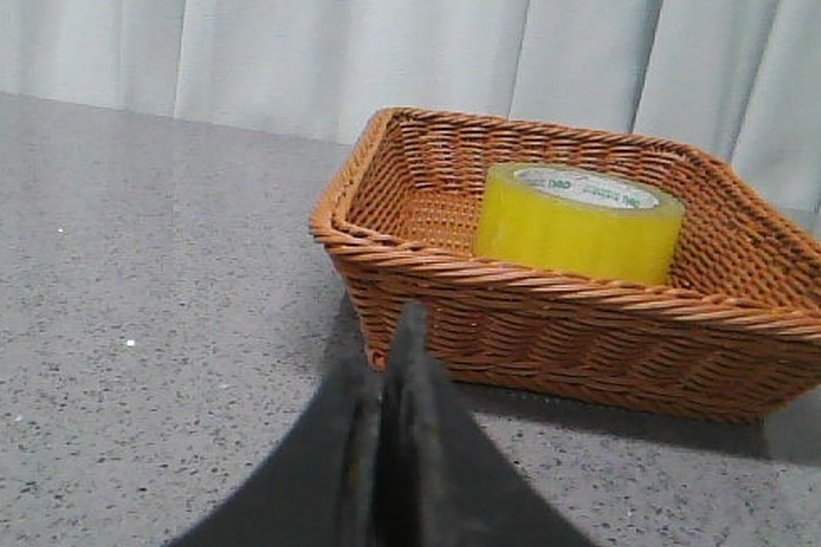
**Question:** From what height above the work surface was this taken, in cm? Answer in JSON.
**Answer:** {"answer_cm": 17.0}

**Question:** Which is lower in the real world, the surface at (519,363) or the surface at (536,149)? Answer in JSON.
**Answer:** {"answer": "surface at (519,363)"}

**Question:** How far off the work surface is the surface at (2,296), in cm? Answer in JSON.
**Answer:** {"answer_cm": 0.0}

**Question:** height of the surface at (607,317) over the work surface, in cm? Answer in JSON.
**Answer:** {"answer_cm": 5.4}

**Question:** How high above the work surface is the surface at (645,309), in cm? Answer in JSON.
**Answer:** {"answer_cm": 6.2}

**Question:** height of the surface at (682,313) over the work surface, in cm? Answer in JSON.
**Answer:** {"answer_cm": 6.3}

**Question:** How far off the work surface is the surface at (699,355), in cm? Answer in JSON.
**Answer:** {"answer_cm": 4.1}

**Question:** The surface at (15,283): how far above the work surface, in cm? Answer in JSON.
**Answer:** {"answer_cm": 0.0}

